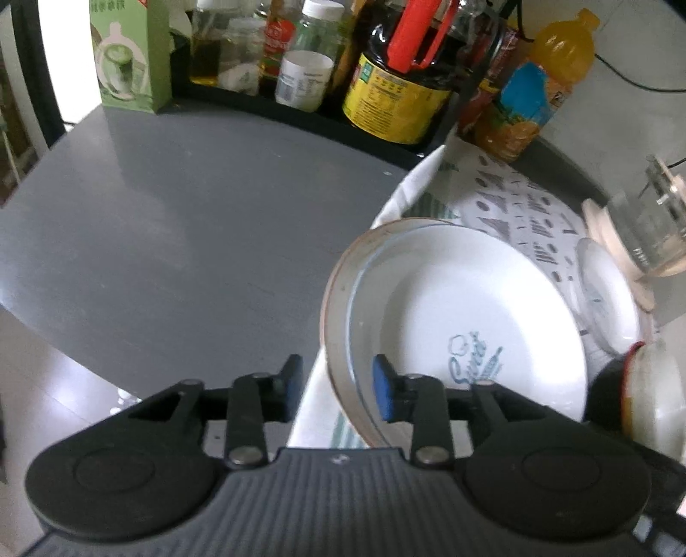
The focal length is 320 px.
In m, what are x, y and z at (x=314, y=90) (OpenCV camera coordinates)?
(-0.028, -0.212, 0.301)

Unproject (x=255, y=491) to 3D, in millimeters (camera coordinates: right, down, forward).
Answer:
(-15, 37, 47)

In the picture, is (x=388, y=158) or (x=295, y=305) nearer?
(x=295, y=305)

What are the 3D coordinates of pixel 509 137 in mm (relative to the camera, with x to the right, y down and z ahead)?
(243, -211, 373)

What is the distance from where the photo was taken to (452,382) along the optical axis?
0.211m

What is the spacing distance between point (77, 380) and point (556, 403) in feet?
1.201

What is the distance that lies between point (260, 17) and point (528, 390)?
0.444 m

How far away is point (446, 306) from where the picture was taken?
0.235 metres

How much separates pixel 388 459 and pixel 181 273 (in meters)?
0.215

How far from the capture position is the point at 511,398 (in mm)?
84

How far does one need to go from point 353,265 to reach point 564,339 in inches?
7.65

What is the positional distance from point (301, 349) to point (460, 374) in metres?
0.117

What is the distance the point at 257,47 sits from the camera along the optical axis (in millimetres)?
268

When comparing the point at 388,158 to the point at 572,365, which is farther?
the point at 388,158

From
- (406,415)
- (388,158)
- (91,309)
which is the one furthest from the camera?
(388,158)

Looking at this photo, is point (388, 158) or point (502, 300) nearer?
point (502, 300)

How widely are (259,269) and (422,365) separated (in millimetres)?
140

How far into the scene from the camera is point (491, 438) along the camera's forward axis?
2.40 inches

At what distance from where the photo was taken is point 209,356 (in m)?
0.203

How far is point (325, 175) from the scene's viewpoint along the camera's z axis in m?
0.304

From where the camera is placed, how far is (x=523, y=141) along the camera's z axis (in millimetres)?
372

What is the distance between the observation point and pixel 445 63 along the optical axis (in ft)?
0.794

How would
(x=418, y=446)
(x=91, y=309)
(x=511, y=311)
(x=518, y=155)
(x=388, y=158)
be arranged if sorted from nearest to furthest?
(x=418, y=446), (x=91, y=309), (x=511, y=311), (x=388, y=158), (x=518, y=155)
